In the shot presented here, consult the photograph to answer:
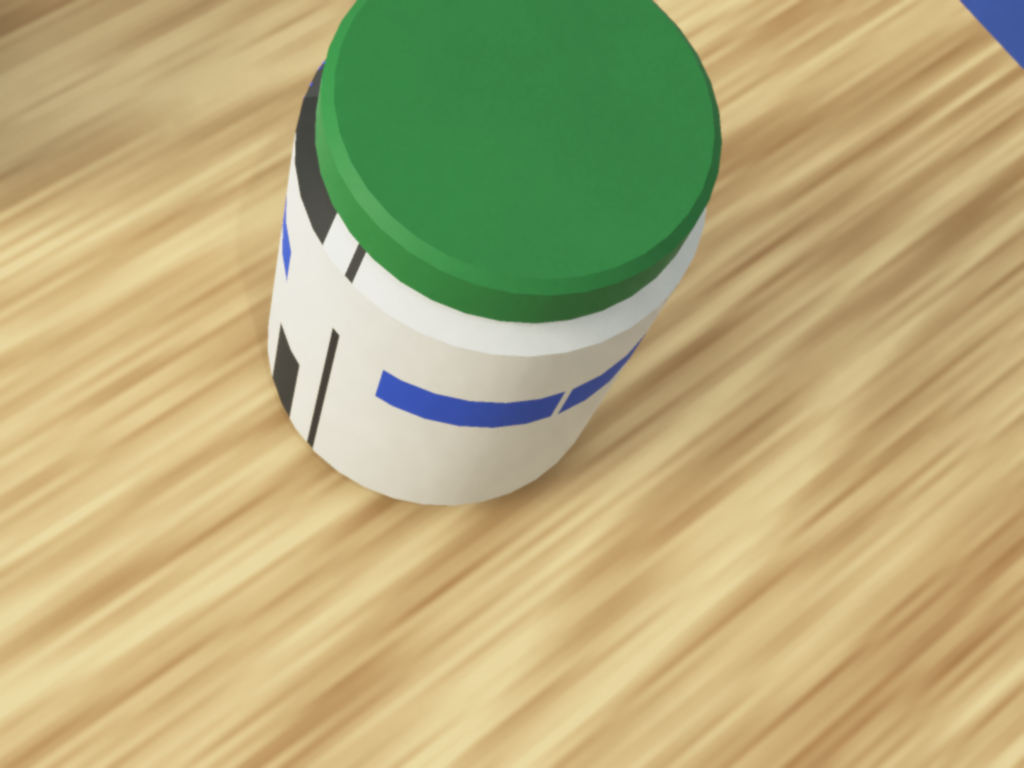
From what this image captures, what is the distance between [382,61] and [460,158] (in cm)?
2.2

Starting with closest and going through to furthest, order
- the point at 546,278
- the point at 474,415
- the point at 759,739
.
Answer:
the point at 546,278 → the point at 474,415 → the point at 759,739

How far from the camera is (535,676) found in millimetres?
349

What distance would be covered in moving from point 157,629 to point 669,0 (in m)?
0.210

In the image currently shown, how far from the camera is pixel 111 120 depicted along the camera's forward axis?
38.0 centimetres

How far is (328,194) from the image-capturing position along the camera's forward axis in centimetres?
28.0

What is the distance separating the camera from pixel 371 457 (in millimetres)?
335

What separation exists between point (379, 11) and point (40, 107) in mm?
133

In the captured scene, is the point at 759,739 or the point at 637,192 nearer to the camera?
the point at 637,192

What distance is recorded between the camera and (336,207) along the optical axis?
275mm

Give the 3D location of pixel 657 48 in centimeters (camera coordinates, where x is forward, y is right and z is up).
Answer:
(28.5, 2.6, 5.9)

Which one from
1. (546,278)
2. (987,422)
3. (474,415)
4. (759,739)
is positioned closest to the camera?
(546,278)

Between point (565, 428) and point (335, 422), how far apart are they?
4.7 cm

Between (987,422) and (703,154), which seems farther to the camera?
(987,422)

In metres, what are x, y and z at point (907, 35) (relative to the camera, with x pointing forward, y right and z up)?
(0.437, 0.106, 0.094)

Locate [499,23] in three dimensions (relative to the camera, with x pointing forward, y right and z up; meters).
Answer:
(0.281, -0.002, 0.062)

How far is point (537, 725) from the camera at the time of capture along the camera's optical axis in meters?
0.345

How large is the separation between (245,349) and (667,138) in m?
0.127

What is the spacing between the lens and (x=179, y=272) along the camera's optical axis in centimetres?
36.9

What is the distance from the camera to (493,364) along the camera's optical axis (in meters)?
0.283

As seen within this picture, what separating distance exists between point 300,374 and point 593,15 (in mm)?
96

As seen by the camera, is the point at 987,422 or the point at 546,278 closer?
the point at 546,278

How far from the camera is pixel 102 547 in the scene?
34.2 cm
